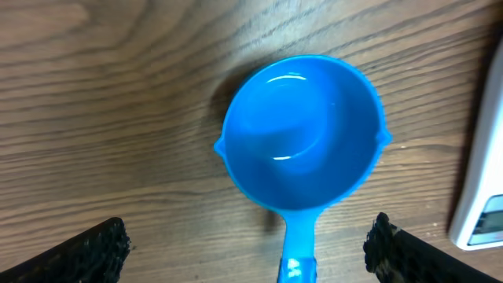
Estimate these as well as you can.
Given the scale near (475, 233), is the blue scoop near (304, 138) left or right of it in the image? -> Left.
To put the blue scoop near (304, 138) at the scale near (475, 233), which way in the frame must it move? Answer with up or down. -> Down.
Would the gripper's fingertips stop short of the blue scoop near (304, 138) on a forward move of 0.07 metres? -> Yes.
